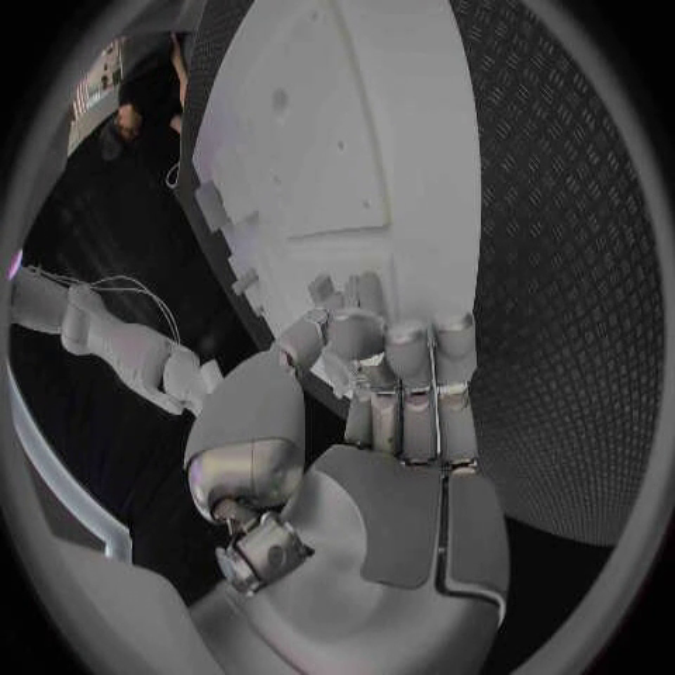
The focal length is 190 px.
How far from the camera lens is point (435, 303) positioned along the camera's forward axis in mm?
114

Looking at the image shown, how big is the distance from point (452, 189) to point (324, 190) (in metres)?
0.077

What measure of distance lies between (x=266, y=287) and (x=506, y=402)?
0.958 ft

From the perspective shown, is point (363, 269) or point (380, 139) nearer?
point (380, 139)

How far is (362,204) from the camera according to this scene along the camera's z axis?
3.96 inches

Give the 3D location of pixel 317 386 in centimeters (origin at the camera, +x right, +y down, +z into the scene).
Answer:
(-5.7, 9.0, 43.2)

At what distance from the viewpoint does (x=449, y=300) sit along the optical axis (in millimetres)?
106

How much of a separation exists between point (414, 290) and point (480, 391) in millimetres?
88

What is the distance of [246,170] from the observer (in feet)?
0.498

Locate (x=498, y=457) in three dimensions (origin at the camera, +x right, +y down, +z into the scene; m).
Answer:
(0.168, 0.104, 0.147)

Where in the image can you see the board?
(352, 141)

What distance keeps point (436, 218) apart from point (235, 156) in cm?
19.4

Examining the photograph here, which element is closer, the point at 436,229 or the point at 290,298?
the point at 436,229

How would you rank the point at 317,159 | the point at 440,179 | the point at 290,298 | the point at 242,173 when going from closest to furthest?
1. the point at 440,179
2. the point at 317,159
3. the point at 242,173
4. the point at 290,298

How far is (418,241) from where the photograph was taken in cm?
10.0

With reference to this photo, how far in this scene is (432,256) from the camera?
9.9 centimetres

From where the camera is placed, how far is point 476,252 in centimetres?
8.1

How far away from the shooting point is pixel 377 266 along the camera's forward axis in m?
0.120
